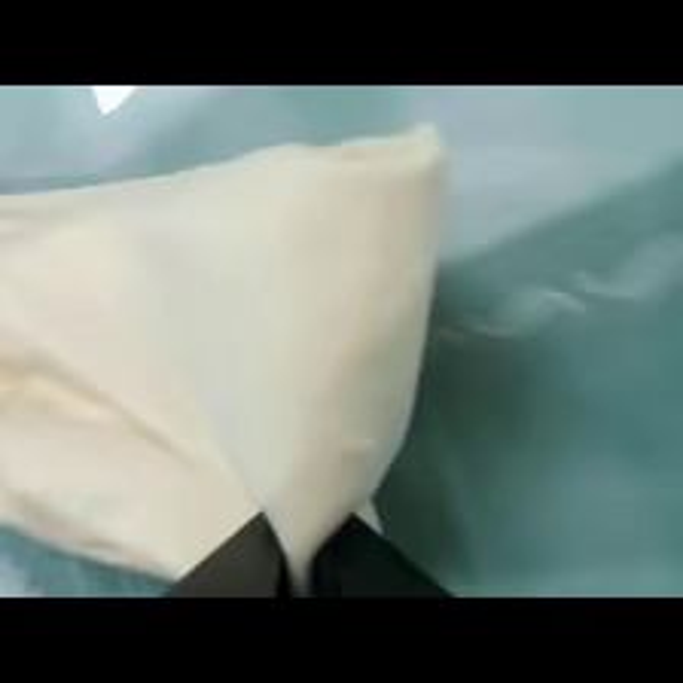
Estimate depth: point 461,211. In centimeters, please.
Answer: Somewhere near 19 centimeters.
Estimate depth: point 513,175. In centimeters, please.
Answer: Somewhere near 18 centimeters.
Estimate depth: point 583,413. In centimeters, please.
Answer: Somewhere near 18 centimeters.
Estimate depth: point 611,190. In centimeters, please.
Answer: Somewhere near 16 centimeters.
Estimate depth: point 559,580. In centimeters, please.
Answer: Somewhere near 19 centimeters.
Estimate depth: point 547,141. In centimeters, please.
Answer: Somewhere near 17 centimeters.
